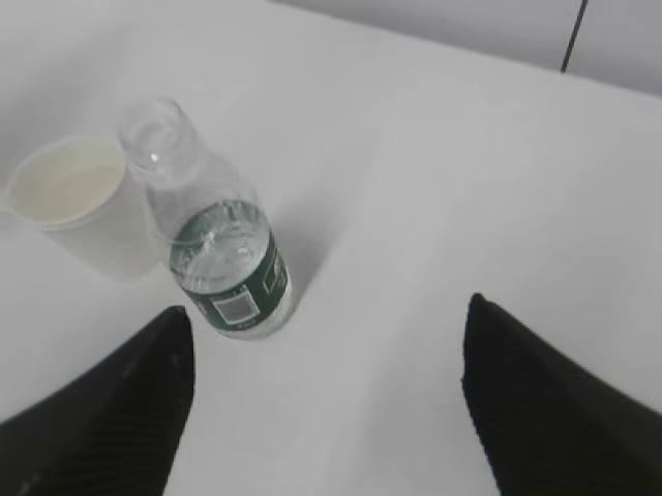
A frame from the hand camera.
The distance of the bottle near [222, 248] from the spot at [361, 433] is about 14 cm.
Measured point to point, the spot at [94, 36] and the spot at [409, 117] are 37 cm apart.
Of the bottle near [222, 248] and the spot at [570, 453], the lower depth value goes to the spot at [570, 453].
